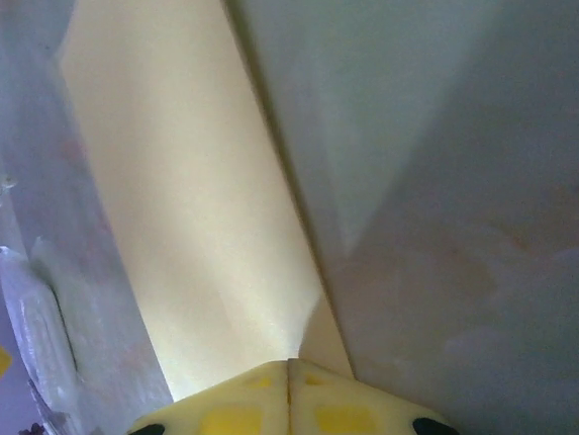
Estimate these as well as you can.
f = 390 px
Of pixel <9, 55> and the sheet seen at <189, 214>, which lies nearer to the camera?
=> the sheet seen at <189, 214>
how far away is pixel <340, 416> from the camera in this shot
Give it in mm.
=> 70 mm
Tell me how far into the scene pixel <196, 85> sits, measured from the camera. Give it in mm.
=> 89 mm
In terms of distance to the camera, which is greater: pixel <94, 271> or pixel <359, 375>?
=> pixel <94, 271>
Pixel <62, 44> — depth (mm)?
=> 135 mm
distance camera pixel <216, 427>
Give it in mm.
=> 69 mm
